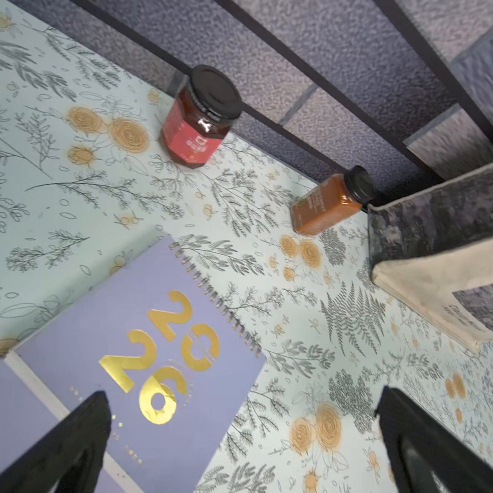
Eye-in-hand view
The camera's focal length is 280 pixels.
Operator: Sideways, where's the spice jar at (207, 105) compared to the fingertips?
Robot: Left: 3.1 cm.
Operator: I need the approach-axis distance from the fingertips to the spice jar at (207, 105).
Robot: About 20.9 cm.
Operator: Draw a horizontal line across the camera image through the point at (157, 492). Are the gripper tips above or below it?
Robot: Above.
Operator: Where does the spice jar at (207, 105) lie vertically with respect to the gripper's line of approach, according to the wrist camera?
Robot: Up: 8.1 cm.
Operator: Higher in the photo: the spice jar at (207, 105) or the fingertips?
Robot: The spice jar at (207, 105).
